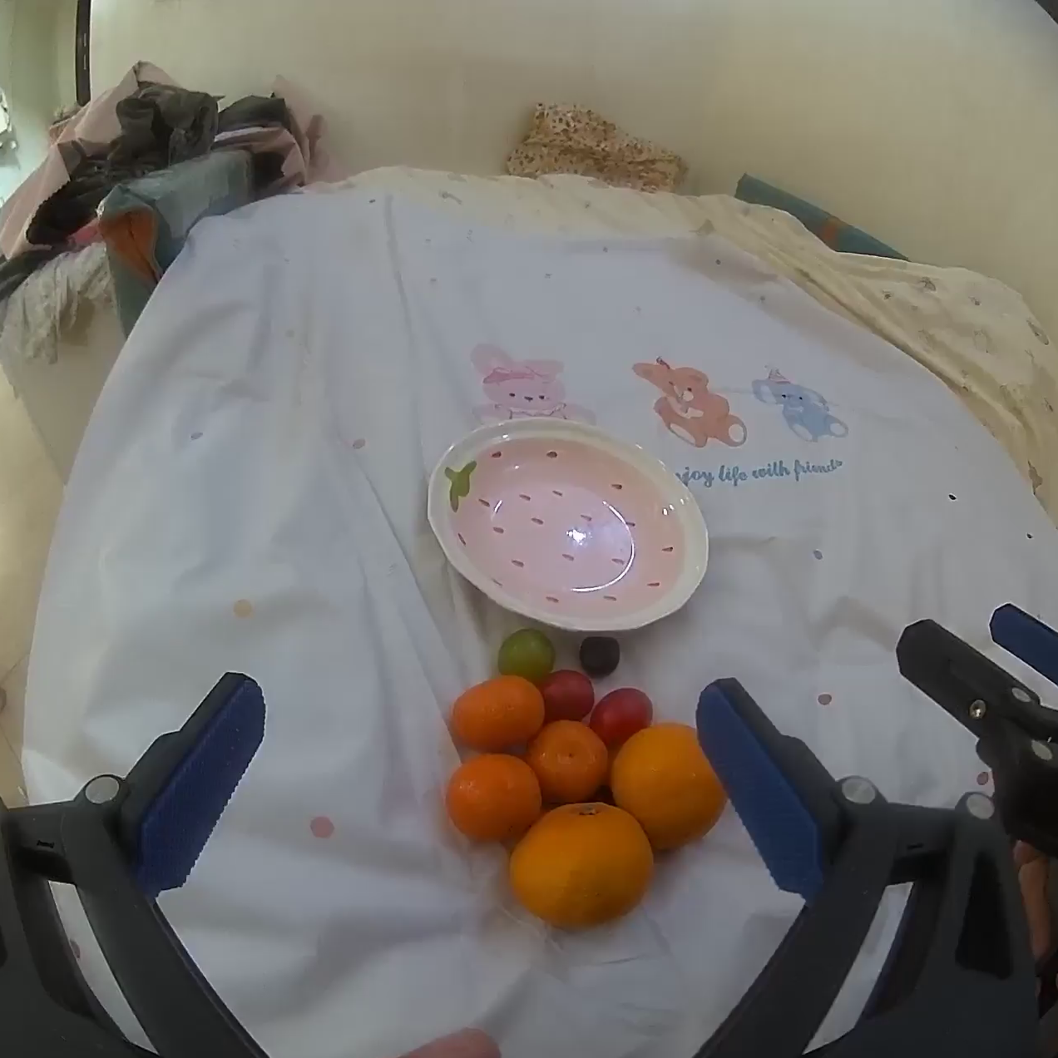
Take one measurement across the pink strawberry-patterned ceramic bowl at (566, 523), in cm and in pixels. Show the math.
Actual size ≈ 19.5 cm
Edge pixels: (438, 464), (696, 585)
Apparent size = sqrt((696 - 438)^2 + (585 - 464)^2) = 285 px
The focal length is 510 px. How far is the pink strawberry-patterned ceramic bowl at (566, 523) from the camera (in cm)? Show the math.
Depth = focal length * actual size / apparent size = 510 * 19.5 / 285 = 34.9 cm
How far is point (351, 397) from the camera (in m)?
0.416
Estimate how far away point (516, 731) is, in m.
0.235
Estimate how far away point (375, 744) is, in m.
0.229
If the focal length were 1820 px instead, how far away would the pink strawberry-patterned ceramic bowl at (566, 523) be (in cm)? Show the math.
Depth = focal length * actual size / apparent size = 1820 * 19.5 / 285 = 124.5 cm
